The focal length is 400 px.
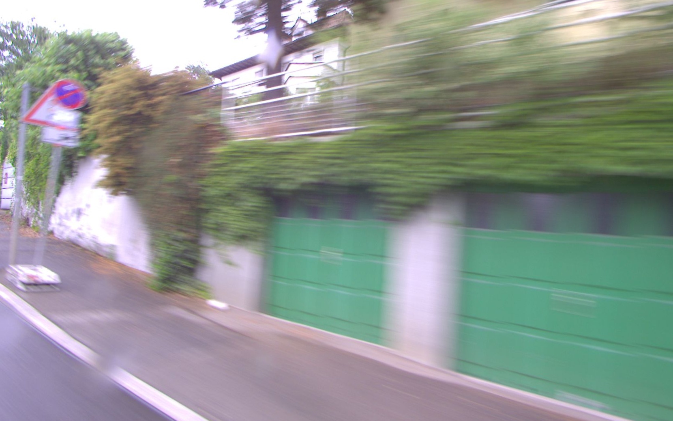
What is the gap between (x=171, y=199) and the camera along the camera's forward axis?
6.97 meters

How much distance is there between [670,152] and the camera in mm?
3403

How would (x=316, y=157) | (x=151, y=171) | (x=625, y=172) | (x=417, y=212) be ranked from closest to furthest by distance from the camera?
(x=625, y=172) → (x=417, y=212) → (x=316, y=157) → (x=151, y=171)

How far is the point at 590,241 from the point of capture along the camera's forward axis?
392cm

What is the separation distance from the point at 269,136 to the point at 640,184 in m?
4.82

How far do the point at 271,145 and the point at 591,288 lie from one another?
178 inches

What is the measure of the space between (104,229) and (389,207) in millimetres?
7631

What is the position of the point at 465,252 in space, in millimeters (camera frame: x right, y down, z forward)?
(1492, 470, 4594)

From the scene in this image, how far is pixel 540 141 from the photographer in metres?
3.95

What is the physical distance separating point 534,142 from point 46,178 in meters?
13.5

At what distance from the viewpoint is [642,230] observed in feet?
12.1

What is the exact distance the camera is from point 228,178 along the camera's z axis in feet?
21.9

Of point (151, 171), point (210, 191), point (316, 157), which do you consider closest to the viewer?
point (316, 157)

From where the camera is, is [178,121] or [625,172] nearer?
[625,172]

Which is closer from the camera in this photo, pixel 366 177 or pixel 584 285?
pixel 584 285

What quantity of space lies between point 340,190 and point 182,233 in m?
3.16

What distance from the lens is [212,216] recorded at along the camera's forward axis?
6.94 meters

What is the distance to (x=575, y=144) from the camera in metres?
3.82

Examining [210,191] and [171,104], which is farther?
[171,104]

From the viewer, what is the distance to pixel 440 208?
4.61 meters

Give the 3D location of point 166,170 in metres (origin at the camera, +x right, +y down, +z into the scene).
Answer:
(-2.97, -0.66, 7.08)

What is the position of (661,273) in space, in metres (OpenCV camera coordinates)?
(2.95, 0.54, 3.55)

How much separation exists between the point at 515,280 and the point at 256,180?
385 cm
